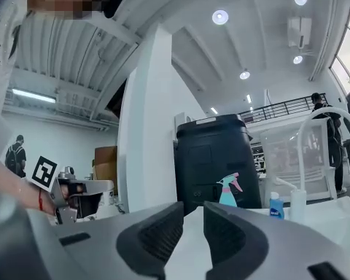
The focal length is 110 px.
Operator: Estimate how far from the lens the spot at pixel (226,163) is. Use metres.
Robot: 0.605 metres
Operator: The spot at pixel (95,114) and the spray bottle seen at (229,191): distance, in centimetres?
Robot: 370.8 centimetres
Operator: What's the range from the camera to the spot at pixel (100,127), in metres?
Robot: 3.440 metres
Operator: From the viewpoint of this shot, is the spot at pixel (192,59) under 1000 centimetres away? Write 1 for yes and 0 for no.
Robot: 1
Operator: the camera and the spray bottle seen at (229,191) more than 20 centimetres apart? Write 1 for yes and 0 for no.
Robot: 1
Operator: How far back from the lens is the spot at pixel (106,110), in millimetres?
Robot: 2786 millimetres
